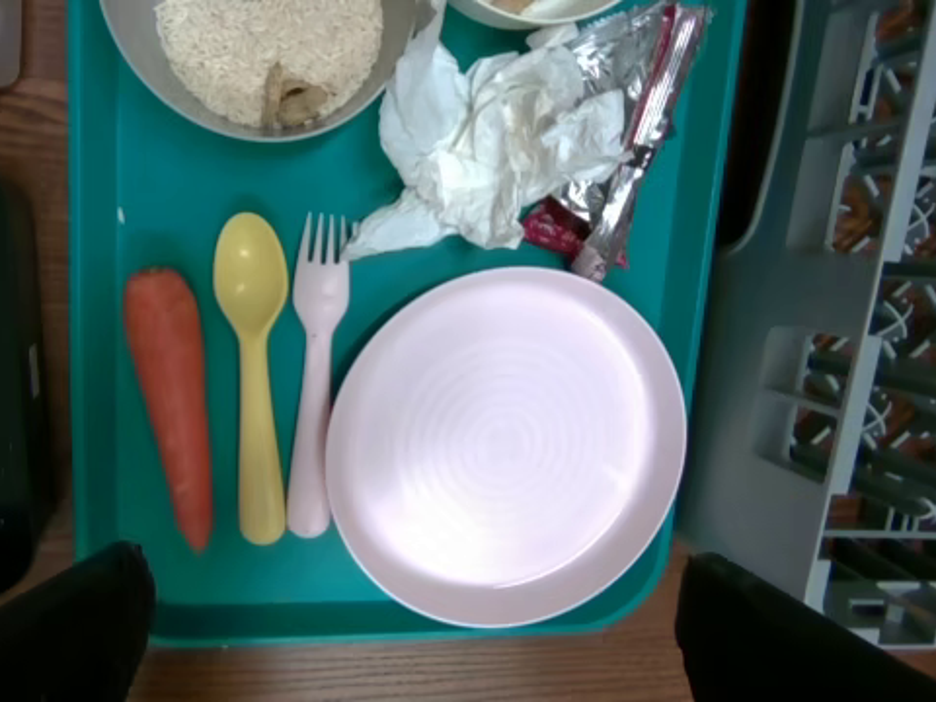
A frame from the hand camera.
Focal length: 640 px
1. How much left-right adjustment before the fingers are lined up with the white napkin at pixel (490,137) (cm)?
3.2 cm to the right.
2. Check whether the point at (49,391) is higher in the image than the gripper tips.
Yes.
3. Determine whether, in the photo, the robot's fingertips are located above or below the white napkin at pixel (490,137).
Below.
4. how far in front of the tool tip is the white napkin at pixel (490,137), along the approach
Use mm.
Approx. 217 mm.
